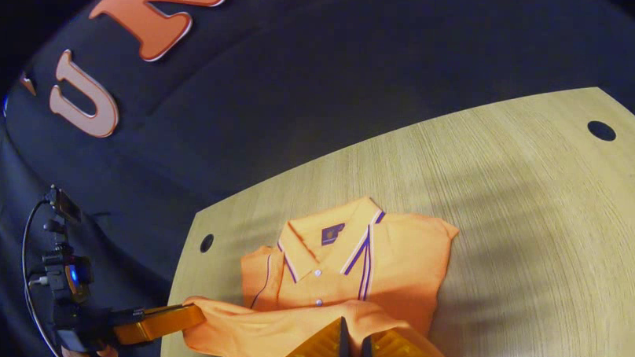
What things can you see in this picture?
I can see an orange polo shirt, a light wooden table, a dark backdrop with orange letters, and gripper parts with cables.
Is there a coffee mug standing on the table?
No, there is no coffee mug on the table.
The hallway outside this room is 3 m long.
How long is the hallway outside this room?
The hallway is 3 m long.
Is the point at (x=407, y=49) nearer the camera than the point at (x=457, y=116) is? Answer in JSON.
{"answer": true}
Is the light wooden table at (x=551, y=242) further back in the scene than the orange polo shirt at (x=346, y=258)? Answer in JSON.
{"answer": false}
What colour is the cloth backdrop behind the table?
Very dark, navy or black.
